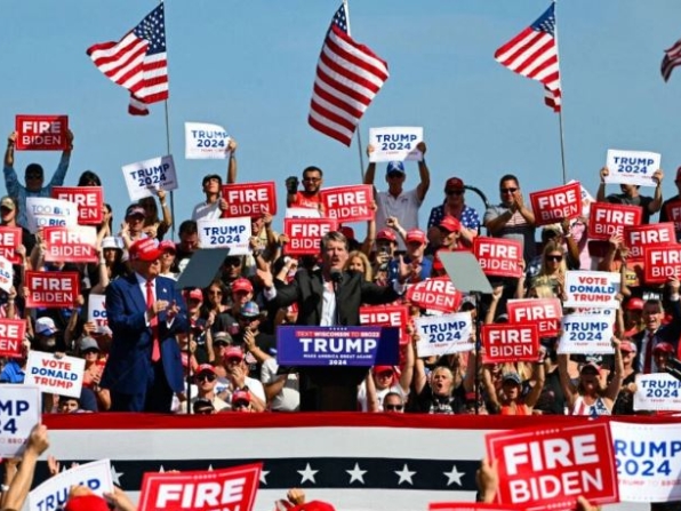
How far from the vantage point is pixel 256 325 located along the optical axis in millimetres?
20485

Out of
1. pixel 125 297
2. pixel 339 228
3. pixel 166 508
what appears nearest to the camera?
pixel 166 508

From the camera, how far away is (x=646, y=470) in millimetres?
15085

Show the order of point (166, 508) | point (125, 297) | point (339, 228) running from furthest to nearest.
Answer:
1. point (339, 228)
2. point (125, 297)
3. point (166, 508)

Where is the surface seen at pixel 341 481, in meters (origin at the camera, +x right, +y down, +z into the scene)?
(0.00, 1.72, 16.84)

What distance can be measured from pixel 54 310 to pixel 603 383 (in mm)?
5835

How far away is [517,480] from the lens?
13125 millimetres

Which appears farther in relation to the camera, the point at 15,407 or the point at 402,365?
the point at 402,365

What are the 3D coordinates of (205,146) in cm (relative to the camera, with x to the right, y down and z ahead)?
(-147, -118, 2419)

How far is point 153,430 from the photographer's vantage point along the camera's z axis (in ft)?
55.8

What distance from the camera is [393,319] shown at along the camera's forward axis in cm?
1980

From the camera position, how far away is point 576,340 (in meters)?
20.0

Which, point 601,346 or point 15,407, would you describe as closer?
point 15,407

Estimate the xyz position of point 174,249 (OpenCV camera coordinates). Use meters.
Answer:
(-1.47, -0.05, 19.64)

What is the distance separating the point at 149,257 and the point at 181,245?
4.58 metres

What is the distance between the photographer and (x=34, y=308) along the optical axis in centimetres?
2184

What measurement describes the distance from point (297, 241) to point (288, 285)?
4018 millimetres

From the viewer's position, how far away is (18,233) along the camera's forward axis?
73.3 ft

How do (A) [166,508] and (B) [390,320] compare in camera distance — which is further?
(B) [390,320]

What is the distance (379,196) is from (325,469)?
23.3 feet

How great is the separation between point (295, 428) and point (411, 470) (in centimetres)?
95

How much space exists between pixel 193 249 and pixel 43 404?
3.69m

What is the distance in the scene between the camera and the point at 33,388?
14.7 m
